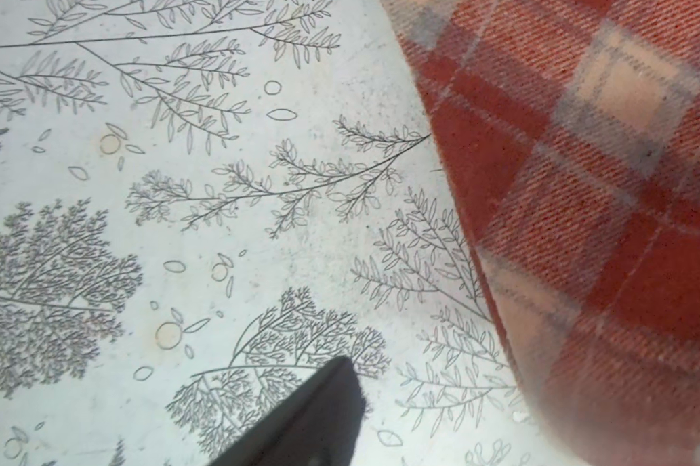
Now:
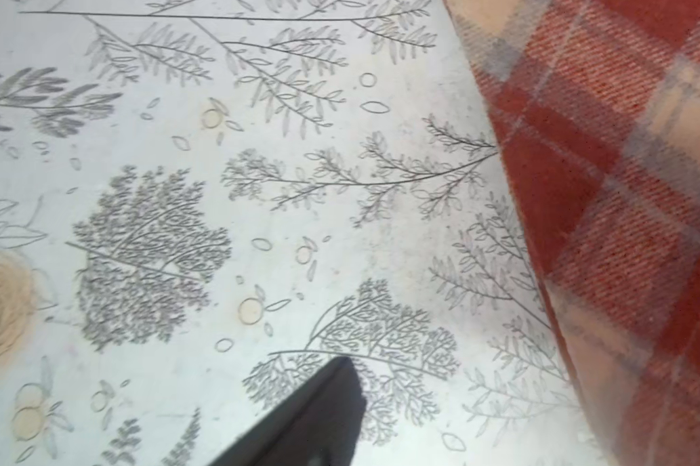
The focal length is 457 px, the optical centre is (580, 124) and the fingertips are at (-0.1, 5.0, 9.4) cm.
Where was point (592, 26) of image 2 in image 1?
out of view
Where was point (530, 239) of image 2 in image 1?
[461, 208]
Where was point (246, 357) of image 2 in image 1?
[167, 382]
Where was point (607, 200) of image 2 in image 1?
[538, 166]
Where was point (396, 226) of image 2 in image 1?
[314, 231]
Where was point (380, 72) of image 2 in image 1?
[285, 79]
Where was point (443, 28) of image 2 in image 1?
[348, 24]
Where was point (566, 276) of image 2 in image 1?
[498, 241]
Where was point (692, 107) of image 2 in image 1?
[619, 71]
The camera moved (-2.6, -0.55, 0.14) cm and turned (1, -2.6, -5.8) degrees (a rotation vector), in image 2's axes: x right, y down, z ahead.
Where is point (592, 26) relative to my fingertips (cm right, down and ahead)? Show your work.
In image 1: out of view, so can't triangulate
Depth by eye ≈ 18.3 cm
Right of the camera ≈ 0.5 cm
Down from the camera ≈ -3.7 cm
Offset = (right, down, depth) - fingertips = (0.5, -3.7, 18.3) - (-0.1, 5.0, 9.4) = (0.6, -8.7, 8.9) cm
If I closed now, would that point be between the fingertips? no
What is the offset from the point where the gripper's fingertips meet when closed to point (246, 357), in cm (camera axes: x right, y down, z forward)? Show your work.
In image 1: (167, 382)
Lens distortion: small
Without the rotation = (167, 382) rotated by (-1, 2.6, 5.8) degrees = (177, 341)
Shift in x = 177 - 246 = -69 px
Pixels from centre = 177 - 580 = -403 px
Depth = (focal length * move right - pixels from centre * move ahead) / shift = (457 * (-2.6) - (-403) * 0.14) / (-69) = (-1188.2 - (-56.42)) / (-69) = -1131.78 / (-69) = 16.4 cm
Right of the camera ≈ -12.0 cm
Down from the camera ≈ 7.9 cm
Offset = (right, down, depth) - fingertips = (-12.0, 7.9, 16.4) - (-0.1, 5.0, 9.4) = (-11.9, 2.9, 7.0) cm
If I closed now, would that point be between the fingertips? no
